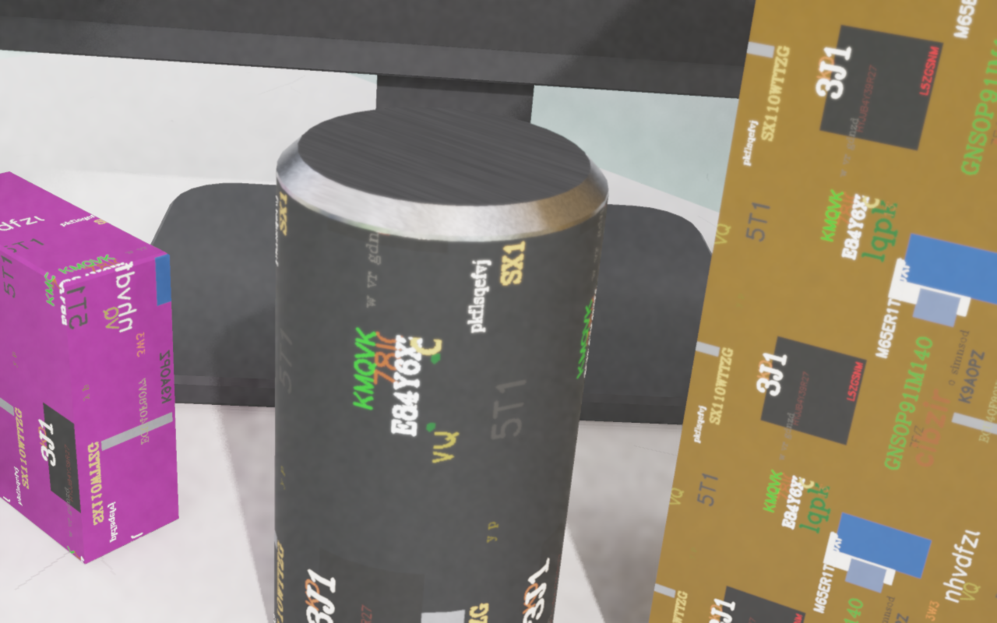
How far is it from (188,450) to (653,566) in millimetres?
138

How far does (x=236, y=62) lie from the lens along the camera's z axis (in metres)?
0.421

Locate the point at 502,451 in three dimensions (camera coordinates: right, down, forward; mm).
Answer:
(1, 27, 245)

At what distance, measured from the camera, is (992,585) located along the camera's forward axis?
0.786ft

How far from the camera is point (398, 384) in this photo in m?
0.234

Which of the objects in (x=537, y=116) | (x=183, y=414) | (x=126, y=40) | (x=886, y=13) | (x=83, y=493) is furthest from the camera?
(x=537, y=116)

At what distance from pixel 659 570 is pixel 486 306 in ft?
0.265

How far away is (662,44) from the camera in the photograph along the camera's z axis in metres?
0.425

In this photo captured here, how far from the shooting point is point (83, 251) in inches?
11.66

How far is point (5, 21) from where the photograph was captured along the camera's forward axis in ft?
1.347

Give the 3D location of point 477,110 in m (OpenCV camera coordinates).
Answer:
(-0.007, -0.071, 0.442)

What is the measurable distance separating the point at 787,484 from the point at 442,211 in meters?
0.090

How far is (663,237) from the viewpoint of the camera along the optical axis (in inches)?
20.27

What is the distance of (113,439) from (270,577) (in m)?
0.052

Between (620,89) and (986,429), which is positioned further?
(620,89)

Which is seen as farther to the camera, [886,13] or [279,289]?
[279,289]

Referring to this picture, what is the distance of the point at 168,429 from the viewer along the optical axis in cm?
32.0
